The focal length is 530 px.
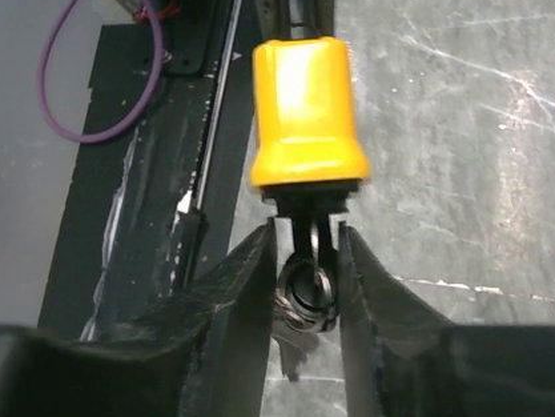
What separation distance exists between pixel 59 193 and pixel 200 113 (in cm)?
14.7

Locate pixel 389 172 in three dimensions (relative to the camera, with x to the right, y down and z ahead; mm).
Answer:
(88, -28, 406)

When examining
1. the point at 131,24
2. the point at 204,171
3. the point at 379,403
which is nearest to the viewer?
the point at 379,403

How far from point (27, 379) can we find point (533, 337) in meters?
0.033

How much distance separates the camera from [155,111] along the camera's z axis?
0.473 metres

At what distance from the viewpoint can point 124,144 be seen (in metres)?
0.474

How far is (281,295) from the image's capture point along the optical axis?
145 millimetres

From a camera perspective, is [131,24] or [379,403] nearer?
[379,403]

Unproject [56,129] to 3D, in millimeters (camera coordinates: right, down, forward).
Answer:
(-203, -73, 496)

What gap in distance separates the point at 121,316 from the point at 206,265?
0.080 m

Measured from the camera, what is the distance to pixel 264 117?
0.394 feet

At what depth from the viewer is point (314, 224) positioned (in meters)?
0.134

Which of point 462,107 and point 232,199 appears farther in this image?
point 232,199

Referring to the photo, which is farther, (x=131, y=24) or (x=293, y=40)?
(x=131, y=24)

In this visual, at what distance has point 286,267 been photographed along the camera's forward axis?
14.7 centimetres

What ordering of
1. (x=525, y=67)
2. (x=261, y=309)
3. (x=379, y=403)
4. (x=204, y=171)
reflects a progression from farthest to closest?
(x=204, y=171), (x=525, y=67), (x=261, y=309), (x=379, y=403)

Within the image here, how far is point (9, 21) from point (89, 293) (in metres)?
0.298

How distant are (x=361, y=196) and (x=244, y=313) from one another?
0.322m

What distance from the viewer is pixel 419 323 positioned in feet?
0.262

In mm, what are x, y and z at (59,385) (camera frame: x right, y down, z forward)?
(-15, 13, 39)

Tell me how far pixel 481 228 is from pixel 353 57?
17.5 cm

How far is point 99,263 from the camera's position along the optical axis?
18.11 inches

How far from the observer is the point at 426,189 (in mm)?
395
